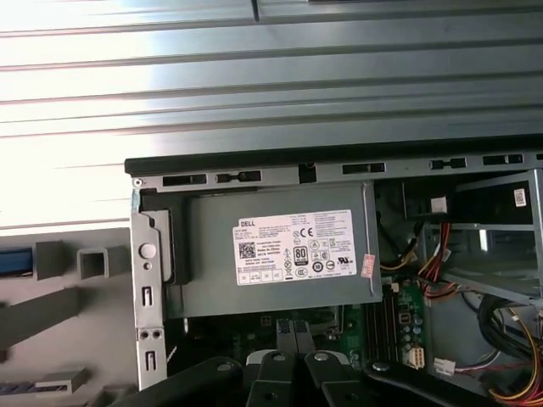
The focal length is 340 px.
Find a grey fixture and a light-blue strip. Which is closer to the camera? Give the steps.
Grey fixture: pixel (68, 287), depth ≈ 35.6 cm
Light-blue strip: pixel (15, 262), depth ≈ 30.5 cm
Compare the depths: 30.5 < 35.6
Closer: light-blue strip
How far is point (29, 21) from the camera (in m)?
0.378
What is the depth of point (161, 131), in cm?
37.6
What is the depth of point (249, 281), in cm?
21.4
